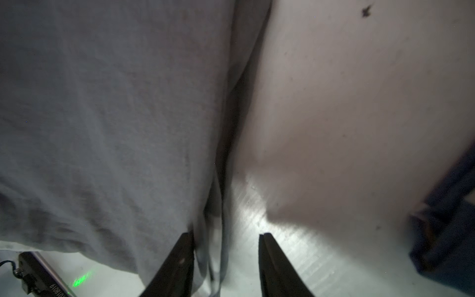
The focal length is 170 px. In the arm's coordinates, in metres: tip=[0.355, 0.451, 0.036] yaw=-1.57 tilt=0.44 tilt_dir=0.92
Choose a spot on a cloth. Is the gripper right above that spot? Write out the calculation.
Cloth: at (119, 75)
Where the gripper would land: (243, 221)
Gap right in the picture ≈ -0.064 m
Gap up in the picture ≈ 0.086 m
Picture right, in the arm's axes = (cos(yaw), sin(yaw)) = (cos(-1.57), sin(-1.57)) = (0.001, -1.000)
Picture up, in the arm's axes = (-sin(yaw), cos(yaw)) = (1.000, 0.001)
Move = gap right * picture right + gap up * picture up = -0.064 * (0.001, -1.000) + 0.086 * (1.000, 0.001) = (0.086, 0.064) m
Target = tip + move = (0.355, 0.451) + (0.086, 0.064) = (0.441, 0.515) m
Distance to move = sqrt(0.086^2 + 0.064^2) = 0.107 m
Lined up (within 0.02 m)? 0.107 >= 0.02, so no
